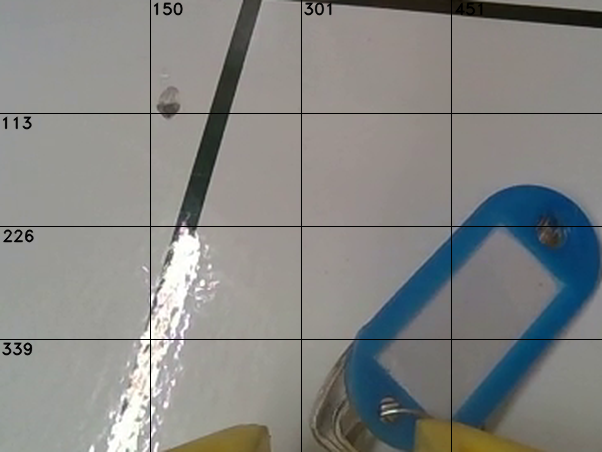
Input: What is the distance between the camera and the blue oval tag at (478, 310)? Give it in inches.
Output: 4.1 inches
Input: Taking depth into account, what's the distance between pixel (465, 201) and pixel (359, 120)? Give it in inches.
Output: 1.0 inches
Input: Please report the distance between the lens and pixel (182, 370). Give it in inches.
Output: 4.3 inches
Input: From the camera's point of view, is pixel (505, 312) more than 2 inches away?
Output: yes
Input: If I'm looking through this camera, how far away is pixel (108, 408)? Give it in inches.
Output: 4.3 inches
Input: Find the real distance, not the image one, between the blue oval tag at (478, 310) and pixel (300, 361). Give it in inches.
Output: 1.2 inches
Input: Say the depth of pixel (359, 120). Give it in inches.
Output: 4.8 inches
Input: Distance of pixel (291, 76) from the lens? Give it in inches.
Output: 5.0 inches
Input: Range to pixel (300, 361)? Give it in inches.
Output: 4.2 inches
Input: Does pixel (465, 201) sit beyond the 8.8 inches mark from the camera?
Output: no
